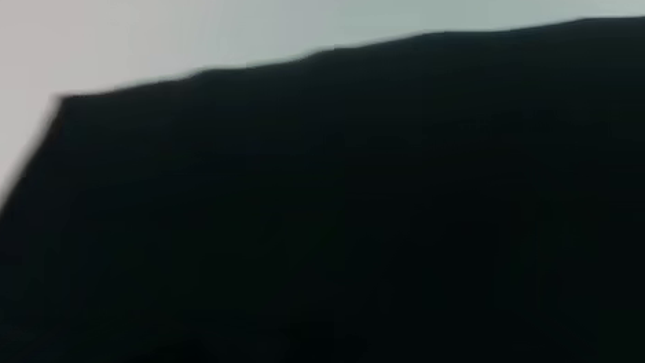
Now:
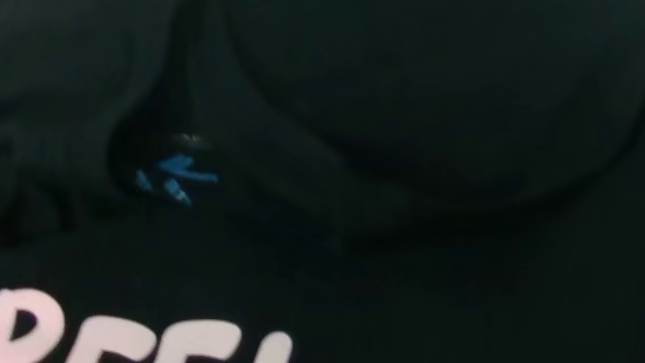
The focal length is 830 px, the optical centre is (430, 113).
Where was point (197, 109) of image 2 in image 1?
out of view
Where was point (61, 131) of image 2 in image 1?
out of view
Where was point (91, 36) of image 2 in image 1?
out of view
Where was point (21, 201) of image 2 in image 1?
out of view
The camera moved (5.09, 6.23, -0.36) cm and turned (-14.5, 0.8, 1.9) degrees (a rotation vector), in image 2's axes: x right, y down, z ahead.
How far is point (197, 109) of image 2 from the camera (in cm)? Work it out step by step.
Same point in image 1: out of view, so can't triangulate
Estimated depth ≈ 37.5 cm
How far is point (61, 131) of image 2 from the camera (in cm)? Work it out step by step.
Same point in image 1: out of view, so can't triangulate
Estimated depth ≈ 40.2 cm
